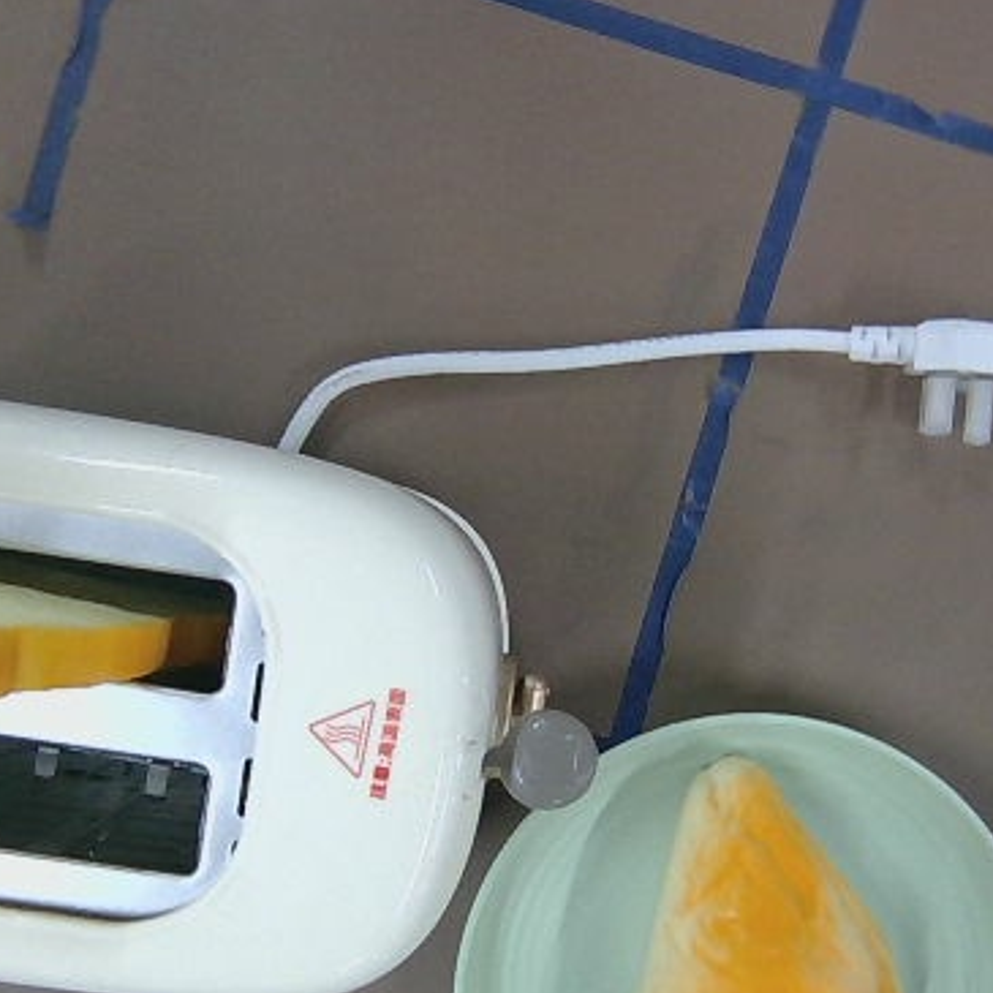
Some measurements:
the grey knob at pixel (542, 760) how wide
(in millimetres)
24 mm
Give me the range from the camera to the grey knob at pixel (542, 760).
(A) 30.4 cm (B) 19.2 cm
A
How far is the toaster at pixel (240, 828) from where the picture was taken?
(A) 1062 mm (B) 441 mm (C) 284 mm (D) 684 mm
C
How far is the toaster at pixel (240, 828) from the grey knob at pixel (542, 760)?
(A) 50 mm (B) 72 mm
B
